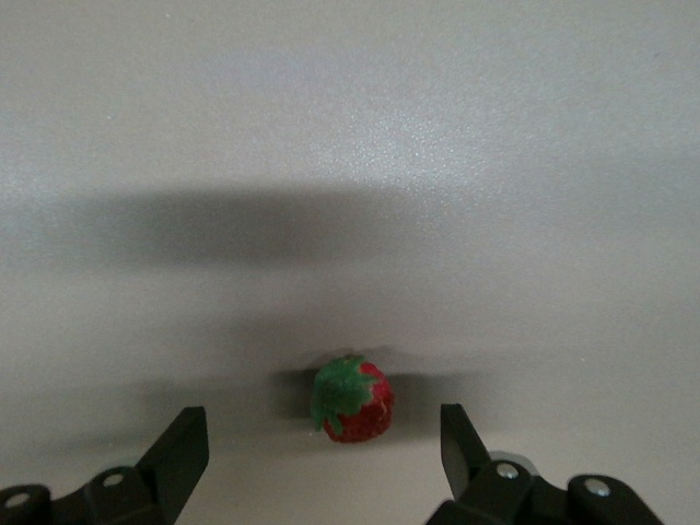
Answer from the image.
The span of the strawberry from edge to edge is 30 mm.
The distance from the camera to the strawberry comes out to 153 mm.
